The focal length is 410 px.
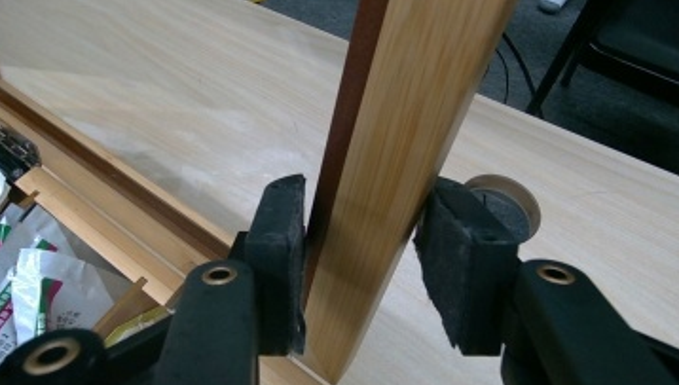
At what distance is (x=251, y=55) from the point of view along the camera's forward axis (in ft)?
1.083

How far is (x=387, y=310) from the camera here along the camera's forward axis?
0.733ft

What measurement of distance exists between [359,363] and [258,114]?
0.180 meters

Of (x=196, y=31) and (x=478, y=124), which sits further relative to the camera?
(x=196, y=31)

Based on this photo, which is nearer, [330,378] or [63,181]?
[330,378]

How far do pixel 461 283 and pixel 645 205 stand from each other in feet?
0.811

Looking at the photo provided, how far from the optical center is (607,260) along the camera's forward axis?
0.239 metres

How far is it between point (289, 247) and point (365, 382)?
0.517ft

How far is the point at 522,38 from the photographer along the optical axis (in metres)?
1.307

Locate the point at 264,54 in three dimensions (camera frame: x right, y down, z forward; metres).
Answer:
(-0.061, -0.114, 0.332)

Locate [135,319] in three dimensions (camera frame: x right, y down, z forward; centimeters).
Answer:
(-7.7, 4.8, 15.4)

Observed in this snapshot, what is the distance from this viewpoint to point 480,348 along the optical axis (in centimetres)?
7.9

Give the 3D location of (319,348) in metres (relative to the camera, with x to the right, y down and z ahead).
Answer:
(-0.006, 0.045, 0.120)

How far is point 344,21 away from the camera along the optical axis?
135.1 cm

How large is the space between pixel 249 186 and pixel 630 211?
236mm

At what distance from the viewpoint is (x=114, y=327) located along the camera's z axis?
0.149m

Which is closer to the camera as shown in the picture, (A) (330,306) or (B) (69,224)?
(A) (330,306)

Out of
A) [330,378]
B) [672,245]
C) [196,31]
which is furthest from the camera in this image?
[196,31]

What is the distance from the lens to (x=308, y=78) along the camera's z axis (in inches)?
12.46

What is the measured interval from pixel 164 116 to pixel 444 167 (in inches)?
7.97

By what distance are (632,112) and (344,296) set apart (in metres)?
1.333

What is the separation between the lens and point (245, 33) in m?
0.346

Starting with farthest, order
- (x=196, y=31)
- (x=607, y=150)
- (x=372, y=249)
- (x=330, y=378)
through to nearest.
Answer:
(x=196, y=31)
(x=607, y=150)
(x=330, y=378)
(x=372, y=249)
